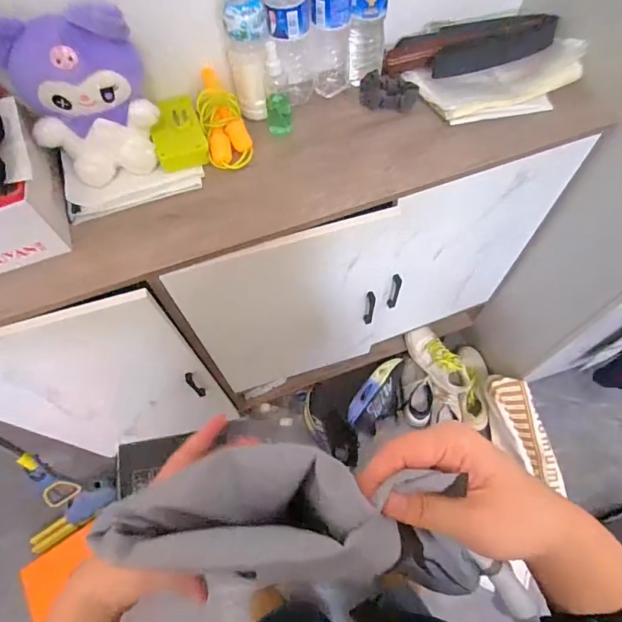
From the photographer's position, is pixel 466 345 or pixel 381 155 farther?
pixel 466 345

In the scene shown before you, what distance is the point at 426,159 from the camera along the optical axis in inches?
27.17

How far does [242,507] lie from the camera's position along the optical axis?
237mm

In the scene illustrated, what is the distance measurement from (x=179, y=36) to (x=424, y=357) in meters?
1.023

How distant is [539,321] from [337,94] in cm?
87.2

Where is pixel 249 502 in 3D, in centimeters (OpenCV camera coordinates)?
(-3.4, 10.6, 23.6)

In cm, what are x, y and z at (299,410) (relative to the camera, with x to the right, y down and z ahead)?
(-3.6, 31.1, 134.4)

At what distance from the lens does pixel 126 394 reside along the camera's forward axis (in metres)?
0.983

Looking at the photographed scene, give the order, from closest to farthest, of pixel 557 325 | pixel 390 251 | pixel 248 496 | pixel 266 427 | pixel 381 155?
pixel 248 496 < pixel 381 155 < pixel 390 251 < pixel 557 325 < pixel 266 427

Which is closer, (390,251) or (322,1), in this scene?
(322,1)

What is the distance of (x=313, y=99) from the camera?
30.11 inches

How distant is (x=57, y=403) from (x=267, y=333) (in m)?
0.469

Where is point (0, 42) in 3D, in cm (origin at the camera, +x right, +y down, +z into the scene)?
(-37.8, -32.8, 52.5)

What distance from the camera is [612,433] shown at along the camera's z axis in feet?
4.669

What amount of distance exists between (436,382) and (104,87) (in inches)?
44.71

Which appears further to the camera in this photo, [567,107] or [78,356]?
[78,356]

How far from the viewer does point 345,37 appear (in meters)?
0.707

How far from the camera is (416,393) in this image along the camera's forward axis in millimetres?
1356

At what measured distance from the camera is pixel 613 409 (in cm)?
142.7

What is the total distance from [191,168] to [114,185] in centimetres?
12.1

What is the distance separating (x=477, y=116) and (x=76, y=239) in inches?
26.08

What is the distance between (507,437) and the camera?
121.5 centimetres

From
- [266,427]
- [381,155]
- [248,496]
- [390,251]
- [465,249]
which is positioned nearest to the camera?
[248,496]
